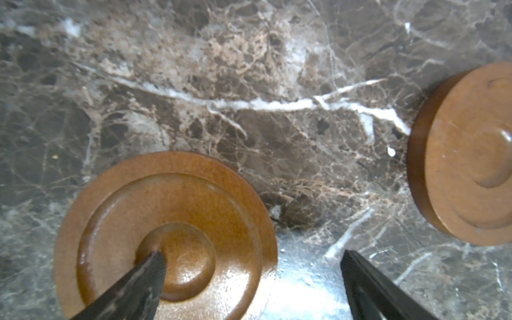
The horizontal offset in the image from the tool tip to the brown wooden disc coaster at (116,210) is 3 inches left.
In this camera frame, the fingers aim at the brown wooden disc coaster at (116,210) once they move up.
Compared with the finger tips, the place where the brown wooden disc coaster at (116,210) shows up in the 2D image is higher.
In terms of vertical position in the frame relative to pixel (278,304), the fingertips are further up.
